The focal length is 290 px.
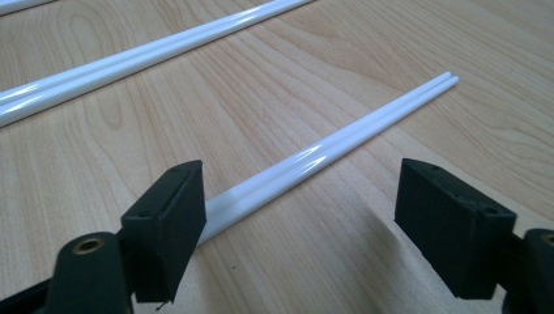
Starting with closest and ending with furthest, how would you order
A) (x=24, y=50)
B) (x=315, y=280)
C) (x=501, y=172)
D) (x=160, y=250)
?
1. (x=160, y=250)
2. (x=315, y=280)
3. (x=501, y=172)
4. (x=24, y=50)

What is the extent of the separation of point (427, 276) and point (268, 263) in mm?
56

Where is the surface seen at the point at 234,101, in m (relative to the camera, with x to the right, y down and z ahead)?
(-0.021, -0.028, 0.142)

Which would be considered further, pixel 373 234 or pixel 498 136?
pixel 498 136

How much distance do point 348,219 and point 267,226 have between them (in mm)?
31

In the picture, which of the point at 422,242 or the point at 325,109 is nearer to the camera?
the point at 422,242

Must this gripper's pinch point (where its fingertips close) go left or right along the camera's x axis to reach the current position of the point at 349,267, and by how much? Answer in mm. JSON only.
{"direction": "right", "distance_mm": 17}

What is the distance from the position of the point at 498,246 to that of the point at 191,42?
6.37 inches

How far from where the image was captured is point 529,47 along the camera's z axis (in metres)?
0.165

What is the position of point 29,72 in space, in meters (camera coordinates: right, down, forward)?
(-0.133, -0.045, 0.152)

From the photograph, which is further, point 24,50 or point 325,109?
point 24,50

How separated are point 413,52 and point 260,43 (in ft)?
0.289

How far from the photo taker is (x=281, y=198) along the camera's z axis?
0.114 metres

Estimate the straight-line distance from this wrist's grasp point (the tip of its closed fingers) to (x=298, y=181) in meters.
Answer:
0.006

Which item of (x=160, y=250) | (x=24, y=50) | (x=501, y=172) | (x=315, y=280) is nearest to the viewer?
(x=160, y=250)

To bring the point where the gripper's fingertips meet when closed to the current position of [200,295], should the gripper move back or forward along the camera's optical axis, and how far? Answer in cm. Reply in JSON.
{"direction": "back", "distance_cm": 1.7}

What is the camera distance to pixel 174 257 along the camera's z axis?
0.067 meters

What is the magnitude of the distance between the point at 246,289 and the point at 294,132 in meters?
0.069

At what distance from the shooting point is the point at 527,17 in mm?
180

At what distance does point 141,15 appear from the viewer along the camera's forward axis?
0.592 ft

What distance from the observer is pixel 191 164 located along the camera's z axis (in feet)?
0.284

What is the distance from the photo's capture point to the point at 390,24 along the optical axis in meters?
0.177

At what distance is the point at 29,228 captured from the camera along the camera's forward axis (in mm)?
107

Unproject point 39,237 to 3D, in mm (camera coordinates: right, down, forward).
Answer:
(-88, 30, 105)

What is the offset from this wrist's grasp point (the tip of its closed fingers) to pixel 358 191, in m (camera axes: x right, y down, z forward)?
(0.025, 0.008, 0.003)

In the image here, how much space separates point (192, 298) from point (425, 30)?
19.0 centimetres

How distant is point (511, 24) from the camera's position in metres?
0.177
